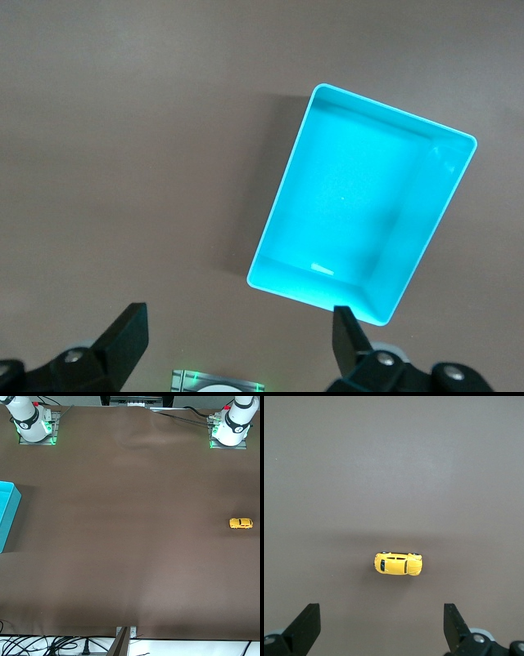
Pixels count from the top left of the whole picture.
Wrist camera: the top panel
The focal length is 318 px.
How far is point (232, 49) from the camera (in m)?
0.505
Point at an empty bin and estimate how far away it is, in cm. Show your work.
Location: (410, 261)
Edges: (280, 182), (432, 236)
Span in the image = √((432 - 280)² + (236 - 182)²) = 161 px
Actual span ≈ 25.1 cm
Distance = focal length × actual span / span in the image = 318 × 25.1 / 161 = 49.6 cm
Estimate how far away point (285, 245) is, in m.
0.586
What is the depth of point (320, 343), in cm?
64.0
